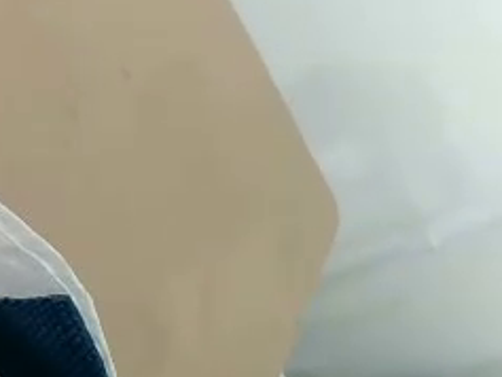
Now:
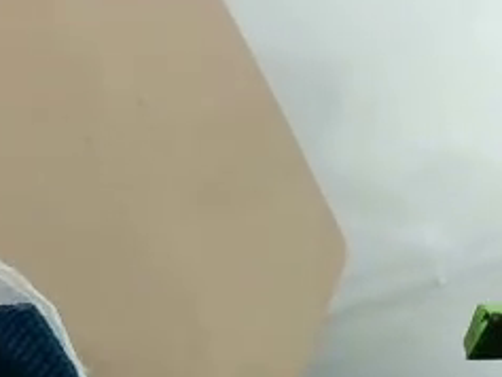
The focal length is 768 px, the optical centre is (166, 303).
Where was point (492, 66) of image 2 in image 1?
[484, 28]
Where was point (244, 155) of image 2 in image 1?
[234, 124]
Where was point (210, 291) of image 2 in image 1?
[202, 265]
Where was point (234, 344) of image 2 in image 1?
[227, 319]
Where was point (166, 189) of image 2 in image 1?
[154, 162]
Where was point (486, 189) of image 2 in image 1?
[478, 152]
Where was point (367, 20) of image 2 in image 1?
out of view
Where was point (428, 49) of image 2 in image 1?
[419, 11]
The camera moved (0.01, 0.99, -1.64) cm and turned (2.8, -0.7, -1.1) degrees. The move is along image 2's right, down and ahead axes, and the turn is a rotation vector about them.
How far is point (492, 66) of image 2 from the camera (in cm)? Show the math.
Match in image 1: (484, 28)
Lens distortion: too large to triangulate
Estimated depth ≈ 114.3 cm
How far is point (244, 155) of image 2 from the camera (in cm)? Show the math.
Match in image 1: (234, 124)
Lens distortion: small
Corrected for the turn = (234, 124) rotated by (-2.8, 0.7, 1.1) degrees = (246, 164)
Disparity in y = 164 - 155 = 9 px, too small to triangulate
Estimated depth ≈ 68.8 cm
